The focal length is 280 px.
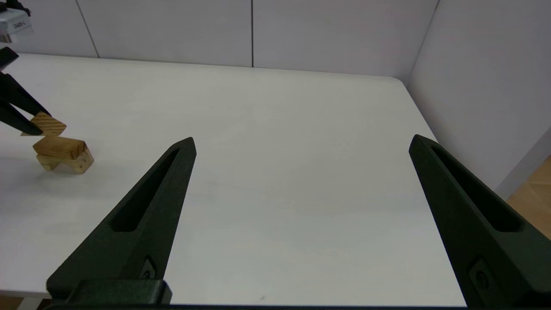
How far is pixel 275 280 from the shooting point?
1.004 feet

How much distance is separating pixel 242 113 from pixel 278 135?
0.102 m

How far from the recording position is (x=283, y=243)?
1.119ft

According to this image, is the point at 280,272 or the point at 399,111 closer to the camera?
the point at 280,272

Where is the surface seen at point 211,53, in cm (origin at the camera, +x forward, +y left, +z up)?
(70.3, 16.4, 26.3)

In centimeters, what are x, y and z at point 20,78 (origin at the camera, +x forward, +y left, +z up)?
(63.5, 58.7, 18.1)

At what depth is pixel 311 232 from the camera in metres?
0.355

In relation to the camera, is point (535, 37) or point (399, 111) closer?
point (535, 37)

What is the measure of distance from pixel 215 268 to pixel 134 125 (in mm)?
336

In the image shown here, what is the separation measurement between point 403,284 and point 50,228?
0.426 meters

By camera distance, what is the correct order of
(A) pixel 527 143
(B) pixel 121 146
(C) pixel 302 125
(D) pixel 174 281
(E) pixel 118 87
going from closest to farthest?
1. (D) pixel 174 281
2. (A) pixel 527 143
3. (B) pixel 121 146
4. (C) pixel 302 125
5. (E) pixel 118 87

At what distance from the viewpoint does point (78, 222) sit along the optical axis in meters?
0.351

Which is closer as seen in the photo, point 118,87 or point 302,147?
point 302,147

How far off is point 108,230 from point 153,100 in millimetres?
571

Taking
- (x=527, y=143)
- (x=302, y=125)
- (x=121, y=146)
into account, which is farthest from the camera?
(x=302, y=125)

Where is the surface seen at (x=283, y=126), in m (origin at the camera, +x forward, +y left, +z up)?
(0.533, -0.014, 0.058)

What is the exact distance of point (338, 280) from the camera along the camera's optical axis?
308 millimetres

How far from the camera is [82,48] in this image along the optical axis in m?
0.711

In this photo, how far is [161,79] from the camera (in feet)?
2.179

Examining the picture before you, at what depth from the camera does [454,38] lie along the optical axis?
1.786 feet

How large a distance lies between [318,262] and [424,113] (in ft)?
1.582

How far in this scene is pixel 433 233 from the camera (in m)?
0.362

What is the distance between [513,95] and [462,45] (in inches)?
6.63
